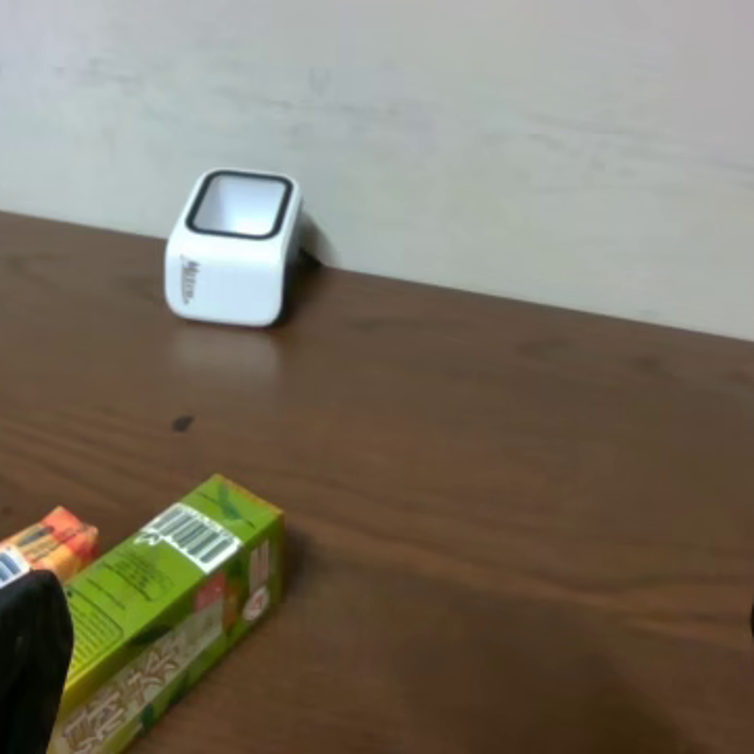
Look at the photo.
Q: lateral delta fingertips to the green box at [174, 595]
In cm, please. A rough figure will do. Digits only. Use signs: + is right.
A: -8
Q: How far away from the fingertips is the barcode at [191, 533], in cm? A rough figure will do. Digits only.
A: 17
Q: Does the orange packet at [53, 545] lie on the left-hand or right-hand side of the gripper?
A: left
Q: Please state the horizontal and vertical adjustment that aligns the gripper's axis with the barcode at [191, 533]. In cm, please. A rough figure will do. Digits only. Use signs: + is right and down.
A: [-8, 9]
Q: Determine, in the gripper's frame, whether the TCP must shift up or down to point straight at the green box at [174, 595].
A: down
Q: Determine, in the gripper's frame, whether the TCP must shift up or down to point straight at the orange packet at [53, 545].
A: down
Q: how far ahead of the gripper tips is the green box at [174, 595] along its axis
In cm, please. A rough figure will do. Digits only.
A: 10
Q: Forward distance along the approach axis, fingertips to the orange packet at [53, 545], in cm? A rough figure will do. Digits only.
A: 12
